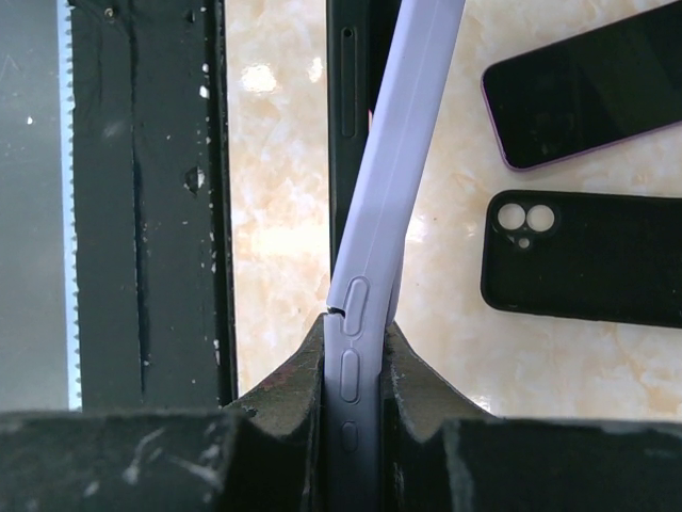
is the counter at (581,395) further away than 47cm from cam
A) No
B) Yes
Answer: A) No
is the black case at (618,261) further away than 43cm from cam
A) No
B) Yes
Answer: A) No
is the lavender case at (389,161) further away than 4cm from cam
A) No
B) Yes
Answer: B) Yes
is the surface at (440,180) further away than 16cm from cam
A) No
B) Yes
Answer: B) Yes
